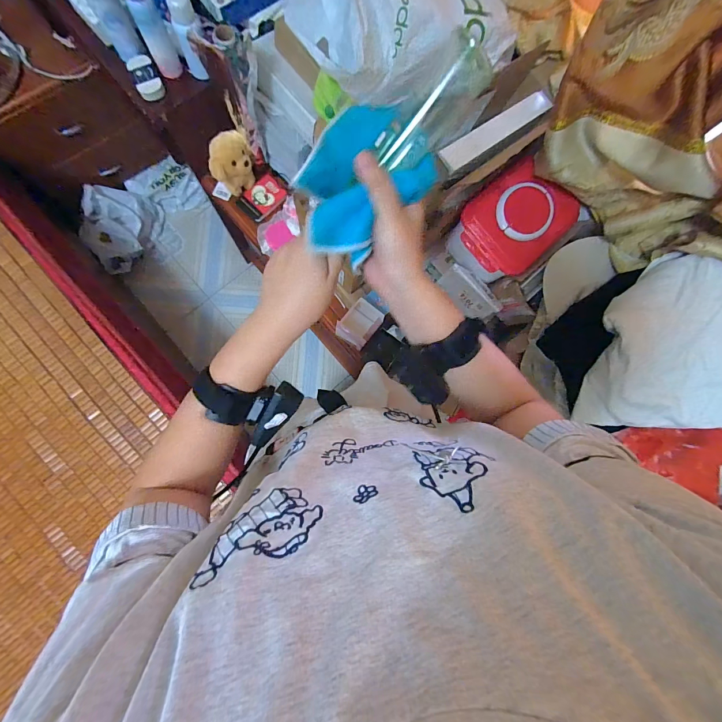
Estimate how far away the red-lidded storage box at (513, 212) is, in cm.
64.3
